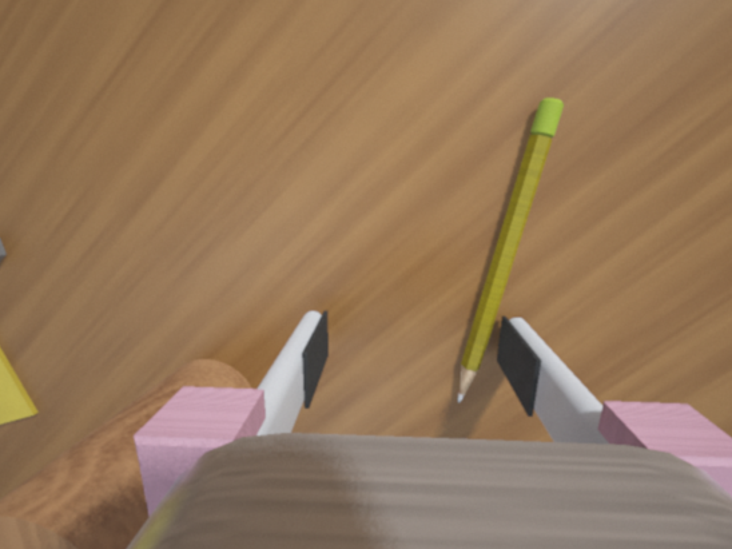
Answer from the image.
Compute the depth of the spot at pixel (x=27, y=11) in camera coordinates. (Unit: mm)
Around 143mm.
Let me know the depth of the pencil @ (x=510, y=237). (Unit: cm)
Around 12.8cm.
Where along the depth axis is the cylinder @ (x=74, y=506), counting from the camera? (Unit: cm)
Around 9.5cm.
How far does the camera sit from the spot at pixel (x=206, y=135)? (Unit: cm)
Around 14.4cm.
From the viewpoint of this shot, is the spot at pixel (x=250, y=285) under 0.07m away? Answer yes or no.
No.
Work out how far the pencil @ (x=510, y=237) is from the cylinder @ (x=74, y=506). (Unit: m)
Around 0.149m.
